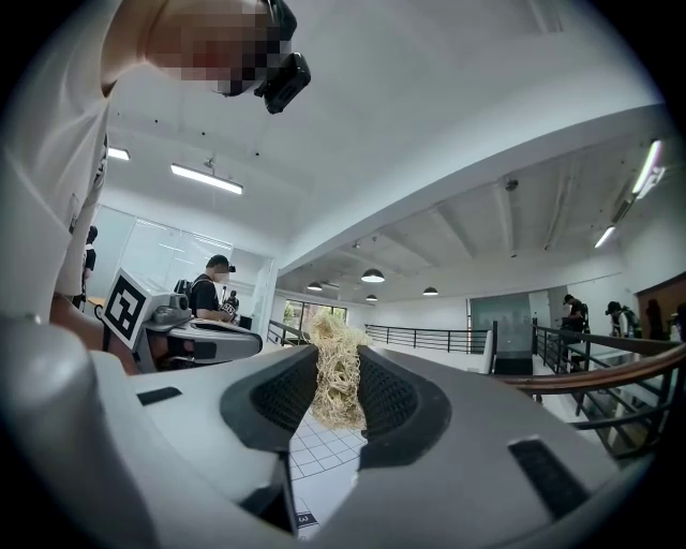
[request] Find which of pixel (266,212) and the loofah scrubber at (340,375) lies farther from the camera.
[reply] pixel (266,212)
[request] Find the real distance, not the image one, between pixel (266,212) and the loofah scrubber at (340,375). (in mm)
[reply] 3805 mm
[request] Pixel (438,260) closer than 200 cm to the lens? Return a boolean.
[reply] false
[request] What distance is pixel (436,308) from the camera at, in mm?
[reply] 5160 mm
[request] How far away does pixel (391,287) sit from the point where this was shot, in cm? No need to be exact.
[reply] 657 cm
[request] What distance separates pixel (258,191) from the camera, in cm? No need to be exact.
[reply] 304 cm
